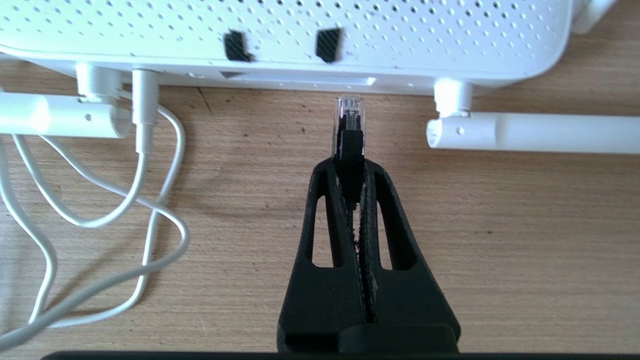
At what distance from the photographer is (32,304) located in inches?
5.48

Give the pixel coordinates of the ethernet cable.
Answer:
[348,117]

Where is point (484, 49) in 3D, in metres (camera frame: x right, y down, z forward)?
(0.055, -0.045, 0.106)

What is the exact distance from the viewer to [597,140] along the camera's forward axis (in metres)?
0.120

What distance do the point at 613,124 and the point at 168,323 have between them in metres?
0.199

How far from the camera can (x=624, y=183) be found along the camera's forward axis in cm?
14.9

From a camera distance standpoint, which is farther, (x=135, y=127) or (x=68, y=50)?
(x=135, y=127)

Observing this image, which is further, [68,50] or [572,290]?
[572,290]

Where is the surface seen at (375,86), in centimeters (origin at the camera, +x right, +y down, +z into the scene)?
(2.2, -3.8, 12.6)

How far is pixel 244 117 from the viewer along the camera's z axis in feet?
0.453

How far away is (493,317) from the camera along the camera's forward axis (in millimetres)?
150

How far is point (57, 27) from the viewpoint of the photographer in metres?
0.098

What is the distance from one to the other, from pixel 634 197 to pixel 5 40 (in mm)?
257

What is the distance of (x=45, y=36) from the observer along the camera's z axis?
99 mm

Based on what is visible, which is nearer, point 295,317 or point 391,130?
point 295,317

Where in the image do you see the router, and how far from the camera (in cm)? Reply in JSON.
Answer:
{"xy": [280, 30], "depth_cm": 10.1}

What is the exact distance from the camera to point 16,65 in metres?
0.132

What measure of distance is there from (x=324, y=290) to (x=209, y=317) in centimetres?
9.0

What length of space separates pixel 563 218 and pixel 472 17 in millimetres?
105
